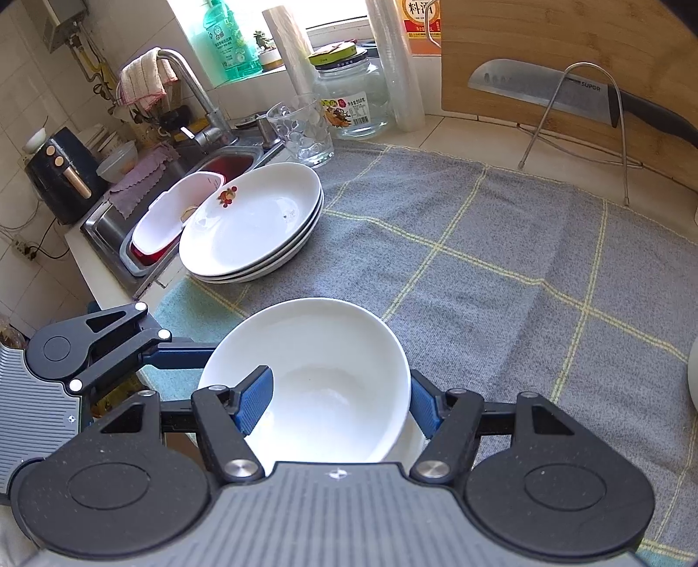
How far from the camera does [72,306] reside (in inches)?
53.93

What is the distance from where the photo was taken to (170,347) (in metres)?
0.163

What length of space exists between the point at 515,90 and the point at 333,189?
26.1 cm

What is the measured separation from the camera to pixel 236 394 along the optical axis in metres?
0.100

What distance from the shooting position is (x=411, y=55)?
0.347 metres

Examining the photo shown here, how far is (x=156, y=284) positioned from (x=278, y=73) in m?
0.488

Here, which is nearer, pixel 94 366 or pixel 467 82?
pixel 94 366

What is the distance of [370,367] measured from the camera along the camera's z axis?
0.148 metres

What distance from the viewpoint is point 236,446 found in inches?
2.46

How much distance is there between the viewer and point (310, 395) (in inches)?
6.25

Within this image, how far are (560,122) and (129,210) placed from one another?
1.069 metres

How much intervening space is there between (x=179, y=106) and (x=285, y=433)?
1021 millimetres

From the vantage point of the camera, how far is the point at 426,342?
246mm

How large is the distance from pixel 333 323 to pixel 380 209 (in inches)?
8.46

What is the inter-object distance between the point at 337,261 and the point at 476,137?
0.281 metres

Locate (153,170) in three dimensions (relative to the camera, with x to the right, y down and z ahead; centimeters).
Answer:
(-58.3, -40.5, 84.5)

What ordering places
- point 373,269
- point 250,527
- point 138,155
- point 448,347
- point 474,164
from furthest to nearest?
point 138,155, point 474,164, point 373,269, point 448,347, point 250,527

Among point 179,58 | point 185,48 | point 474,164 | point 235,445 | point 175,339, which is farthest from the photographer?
point 185,48

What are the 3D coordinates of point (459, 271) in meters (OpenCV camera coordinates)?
(0.107, -0.024, 0.274)

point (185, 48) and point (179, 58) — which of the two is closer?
point (179, 58)

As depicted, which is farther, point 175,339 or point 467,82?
point 467,82

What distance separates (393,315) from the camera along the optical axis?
269 mm

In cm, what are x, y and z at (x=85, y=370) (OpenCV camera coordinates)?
(-12.9, 3.7, 12.5)
